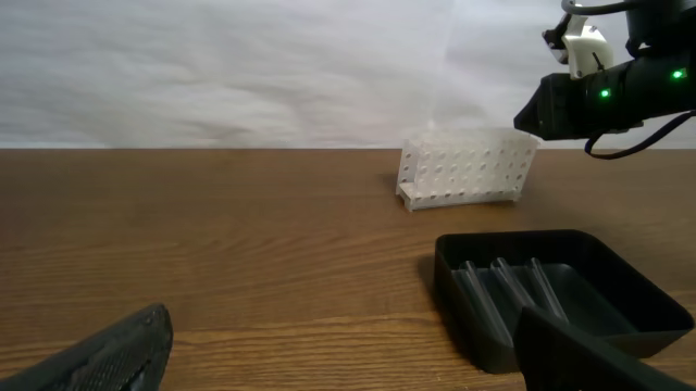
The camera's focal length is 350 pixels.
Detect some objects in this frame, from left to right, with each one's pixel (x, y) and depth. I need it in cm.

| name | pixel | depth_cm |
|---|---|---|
| clear test tube | [477, 294] | 33.5 |
| clear test tube | [499, 267] | 36.7 |
| clear test tube | [541, 285] | 35.5 |
| black plastic tray | [598, 292] | 35.8 |

